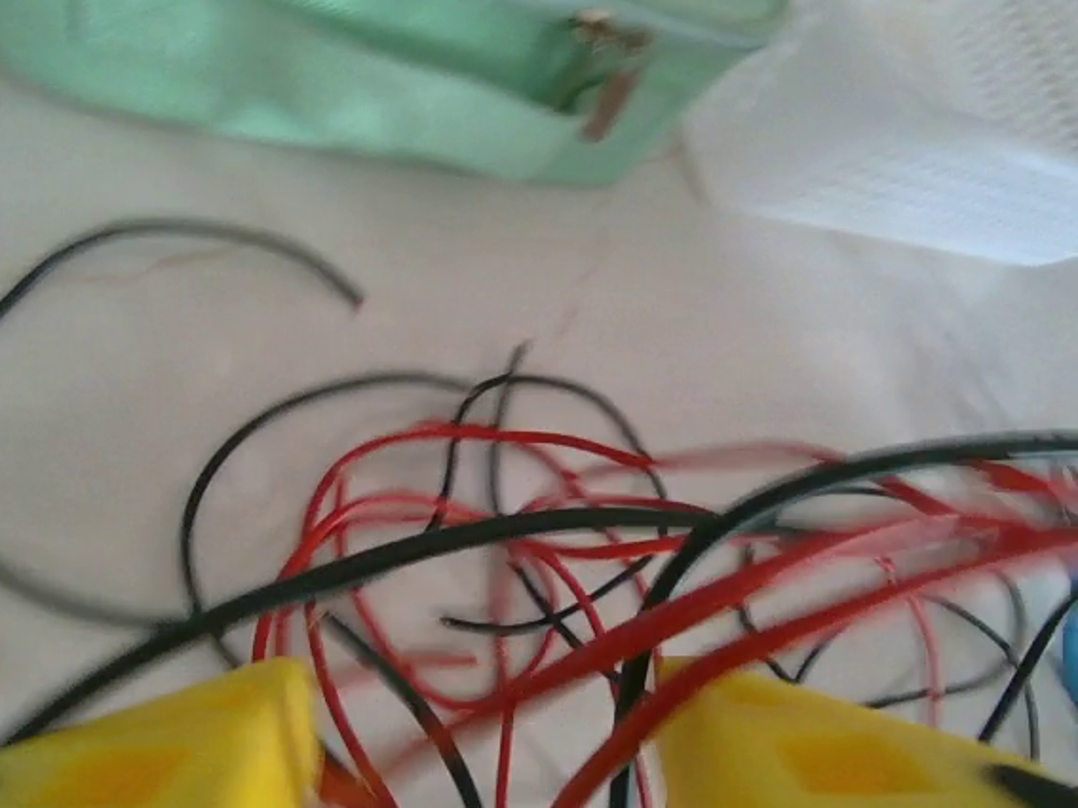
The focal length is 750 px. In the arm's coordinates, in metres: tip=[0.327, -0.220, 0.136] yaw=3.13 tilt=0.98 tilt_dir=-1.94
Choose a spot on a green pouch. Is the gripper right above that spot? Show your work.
Green pouch: at (548, 73)
Spot straight below the gripper: (269, 734)
Gap right in the picture ≈ 0.047 m
Gap up in the picture ≈ 0.184 m
Picture right, in the arm's axes = (cos(yaw), sin(yaw)) = (cos(3.13), sin(3.13)) = (-1.000, 0.012)
Picture up, in the arm's axes = (-sin(yaw), cos(yaw)) = (-0.012, -1.000)
Move = gap right * picture right + gap up * picture up = 0.047 * (-1.000, 0.012) + 0.184 * (-0.012, -1.000) = (-0.049, -0.183) m
Target = tip + move = (0.327, -0.220) + (-0.049, -0.183) = (0.278, -0.403) m
Length of the move = sqrt((-0.049)^2 + (-0.183)^2) = 0.189 m
Lined up (within 0.02 m)? 0.189 >= 0.02, so no
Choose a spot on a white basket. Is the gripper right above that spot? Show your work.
White basket: at (907, 115)
Spot straight below the gripper: (269, 734)
Gap right in the picture ≈ 0.156 m
Gap up in the picture ≈ 0.179 m
Picture right, in the arm's axes = (cos(yaw), sin(yaw)) = (cos(3.13), sin(3.13)) = (-1.000, 0.012)
Picture up, in the arm's axes = (-sin(yaw), cos(yaw)) = (-0.012, -1.000)
Move = gap right * picture right + gap up * picture up = 0.156 * (-1.000, 0.012) + 0.179 * (-0.012, -1.000) = (-0.158, -0.177) m
Target = tip + move = (0.327, -0.220) + (-0.158, -0.177) = (0.169, -0.397) m
Length of the move = sqrt((-0.158)^2 + (-0.177)^2) = 0.237 m
Lined up (within 0.02 m)? 0.237 >= 0.02, so no
